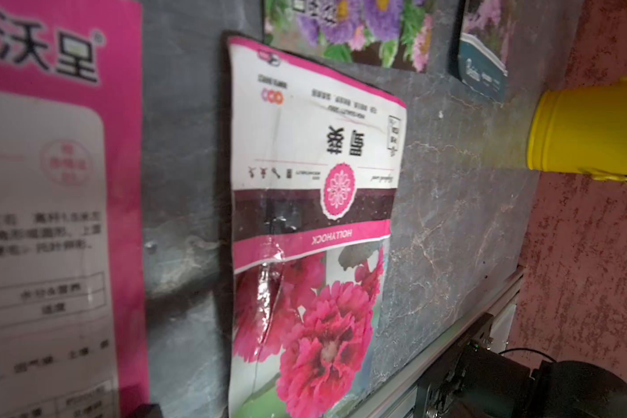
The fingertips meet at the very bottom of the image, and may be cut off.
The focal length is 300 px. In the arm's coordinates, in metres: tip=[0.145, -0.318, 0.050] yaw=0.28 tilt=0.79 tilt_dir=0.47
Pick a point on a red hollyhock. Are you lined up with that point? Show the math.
Red hollyhock: at (326, 344)
Spot straight below the gripper: (239, 358)
Gap right in the image ≈ 0.052 m
Gap up in the image ≈ -0.020 m, ignoring height (the point only appears above the landing spot because of the viewpoint)
Image right, in the arm's axes = (cos(yaw), sin(yaw)) = (cos(0.28), sin(0.28)) = (0.961, 0.276)
Image up, in the arm's axes = (-sin(yaw), cos(yaw)) = (-0.276, 0.961)
Move = gap right × image right + gap up × image up = 0.052 × (0.961, 0.276) + (-0.020) × (-0.276, 0.961) = (0.055, -0.005) m
Goal = tip + move = (0.145, -0.318) + (0.055, -0.005) = (0.200, -0.323) m
Length of the move = √(0.055² + (-0.005)²) = 0.055 m
Lined up (within 0.02 m)? 0.055 ≥ 0.02, so no
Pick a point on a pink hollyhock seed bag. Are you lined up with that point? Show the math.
Pink hollyhock seed bag: at (317, 129)
Spot straight below the gripper: (239, 358)
Gap right in the image ≈ 0.043 m
Gap up in the image ≈ 0.081 m
Image right, in the arm's axes = (cos(yaw), sin(yaw)) = (cos(0.28), sin(0.28)) = (0.961, 0.276)
Image up, in the arm's axes = (-sin(yaw), cos(yaw)) = (-0.276, 0.961)
Move = gap right × image right + gap up × image up = 0.043 × (0.961, 0.276) + 0.081 × (-0.276, 0.961) = (0.019, 0.090) m
Goal = tip + move = (0.145, -0.318) + (0.019, 0.090) = (0.164, -0.228) m
Length of the move = √(0.019² + 0.090²) = 0.092 m
Lined up (within 0.02 m)? 0.092 ≥ 0.02, so no
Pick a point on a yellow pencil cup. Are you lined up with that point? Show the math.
Yellow pencil cup: at (601, 131)
Spot straight below the gripper: (239, 358)
Gap right in the image ≈ 0.419 m
Gap up in the image ≈ 0.080 m
Image right, in the arm's axes = (cos(yaw), sin(yaw)) = (cos(0.28), sin(0.28)) = (0.961, 0.276)
Image up, in the arm's axes = (-sin(yaw), cos(yaw)) = (-0.276, 0.961)
Move = gap right × image right + gap up × image up = 0.419 × (0.961, 0.276) + 0.080 × (-0.276, 0.961) = (0.381, 0.193) m
Goal = tip + move = (0.145, -0.318) + (0.381, 0.193) = (0.526, -0.125) m
Length of the move = √(0.381² + 0.193²) = 0.427 m
Lined up (within 0.02 m)? 0.427 ≥ 0.02, so no
